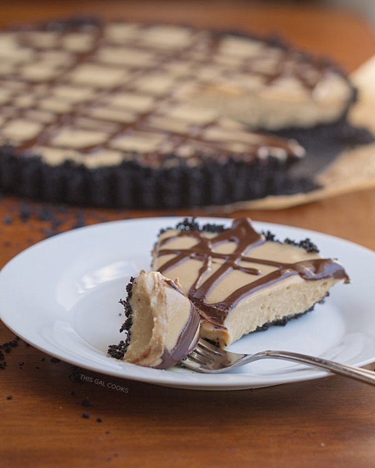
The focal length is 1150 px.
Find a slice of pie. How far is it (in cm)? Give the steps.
Position in the image: (244, 276)
Opposite edges: (154, 259), (347, 282)
Span in the image = sqrt((347 - 154)**2 + (282 - 259)**2) = 194 px
Real span ~ 10.0 cm
Distance = focal length * real span / span in the image = 1150 * 10.0 / 194 = 59.3 cm
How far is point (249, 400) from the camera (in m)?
0.531
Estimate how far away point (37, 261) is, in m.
0.614
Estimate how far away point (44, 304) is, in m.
0.575
